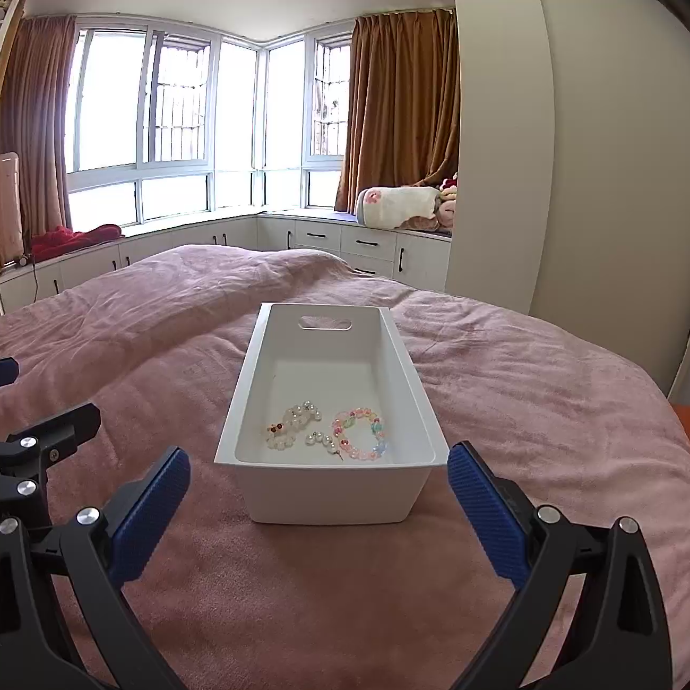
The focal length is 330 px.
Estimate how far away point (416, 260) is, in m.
1.625
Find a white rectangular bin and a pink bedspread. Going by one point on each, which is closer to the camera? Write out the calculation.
White rectangular bin: at (339, 358), depth ≈ 51.1 cm
Pink bedspread: at (241, 604), depth ≈ 20.1 cm
Comparison: 20.1 < 51.1
Closer to the camera: pink bedspread
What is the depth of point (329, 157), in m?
2.277
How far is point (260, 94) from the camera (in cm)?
231.0
